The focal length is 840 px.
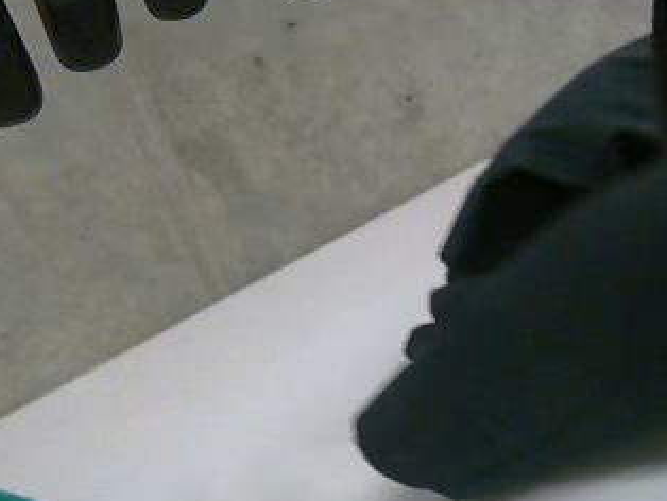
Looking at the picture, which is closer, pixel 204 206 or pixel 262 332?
pixel 262 332

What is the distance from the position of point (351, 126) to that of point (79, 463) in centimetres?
36.6

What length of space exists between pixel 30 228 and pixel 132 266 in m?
0.076

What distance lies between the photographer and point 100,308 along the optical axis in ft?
1.987

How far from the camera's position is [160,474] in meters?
0.377

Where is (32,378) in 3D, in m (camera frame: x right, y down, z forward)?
(-0.213, 0.092, 0.587)

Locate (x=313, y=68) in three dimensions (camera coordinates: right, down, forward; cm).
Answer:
(-1.6, -14.3, 66.9)

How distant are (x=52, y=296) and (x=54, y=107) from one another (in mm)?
132

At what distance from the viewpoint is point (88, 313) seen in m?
0.602

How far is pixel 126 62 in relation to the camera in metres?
0.603

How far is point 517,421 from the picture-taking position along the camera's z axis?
0.813 feet

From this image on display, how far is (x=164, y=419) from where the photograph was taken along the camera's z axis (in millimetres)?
444

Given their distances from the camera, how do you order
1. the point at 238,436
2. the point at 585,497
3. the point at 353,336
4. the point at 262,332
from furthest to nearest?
1. the point at 262,332
2. the point at 353,336
3. the point at 238,436
4. the point at 585,497

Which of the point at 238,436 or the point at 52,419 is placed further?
the point at 52,419

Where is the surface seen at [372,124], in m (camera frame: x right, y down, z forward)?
(0.032, -0.103, 0.696)

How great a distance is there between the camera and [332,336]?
1.522 ft

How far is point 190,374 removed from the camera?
499 millimetres

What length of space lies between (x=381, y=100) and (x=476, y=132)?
0.100 meters

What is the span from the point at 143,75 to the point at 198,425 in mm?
298

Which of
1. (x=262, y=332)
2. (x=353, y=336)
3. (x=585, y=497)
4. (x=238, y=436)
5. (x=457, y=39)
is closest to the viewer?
(x=585, y=497)

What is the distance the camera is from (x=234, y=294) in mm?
651

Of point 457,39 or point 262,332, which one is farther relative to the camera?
point 457,39

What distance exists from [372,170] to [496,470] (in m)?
0.459
